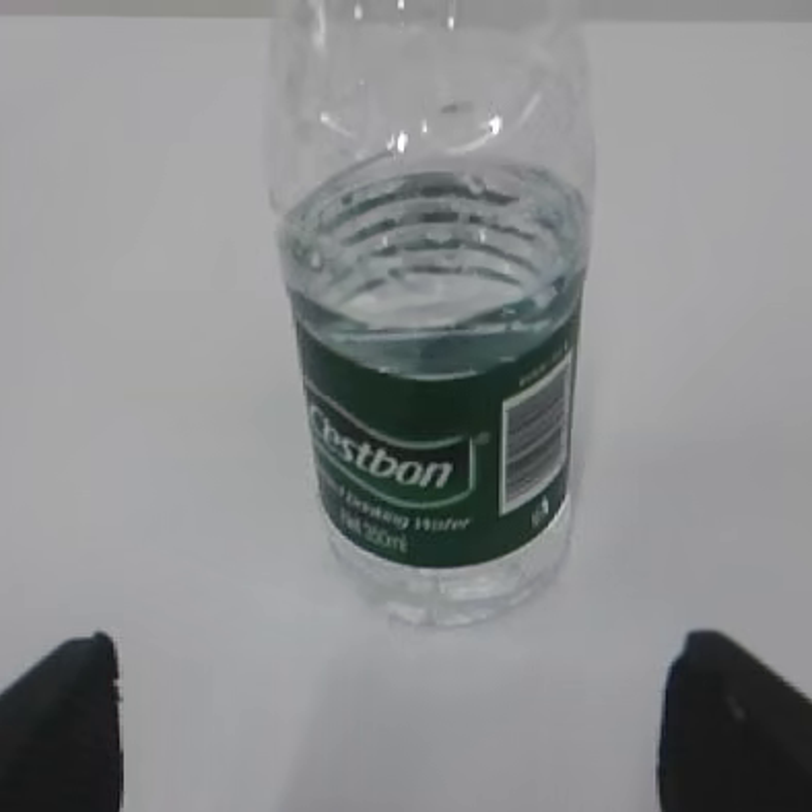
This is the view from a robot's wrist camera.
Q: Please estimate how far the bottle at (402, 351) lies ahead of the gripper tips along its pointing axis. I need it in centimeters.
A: 7.0
